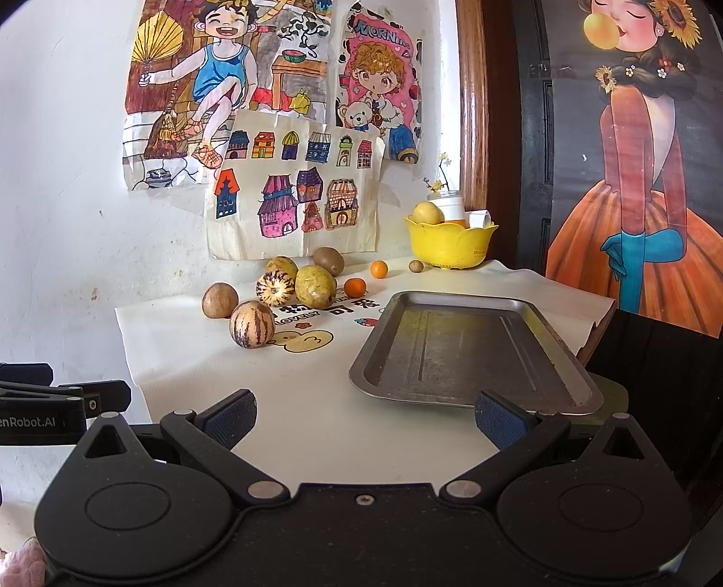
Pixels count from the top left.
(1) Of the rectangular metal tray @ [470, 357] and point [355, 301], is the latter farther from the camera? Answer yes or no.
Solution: Yes
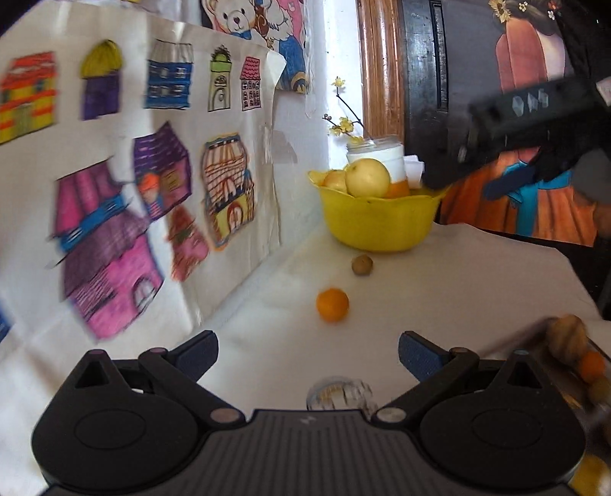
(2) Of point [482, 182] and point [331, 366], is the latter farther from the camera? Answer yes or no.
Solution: No
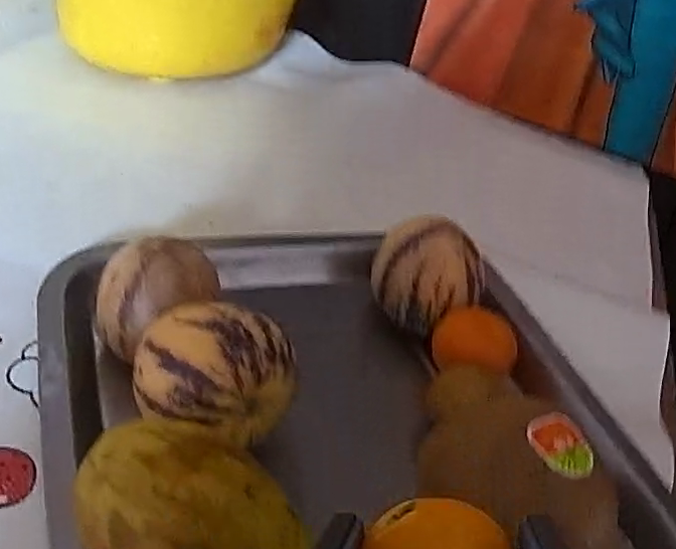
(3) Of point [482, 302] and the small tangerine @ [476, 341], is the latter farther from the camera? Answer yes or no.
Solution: No
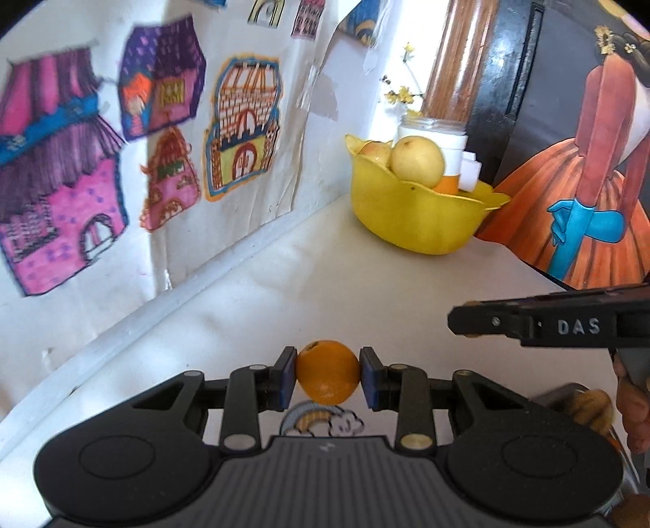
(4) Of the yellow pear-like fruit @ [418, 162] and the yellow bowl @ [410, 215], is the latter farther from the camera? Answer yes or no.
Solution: Yes
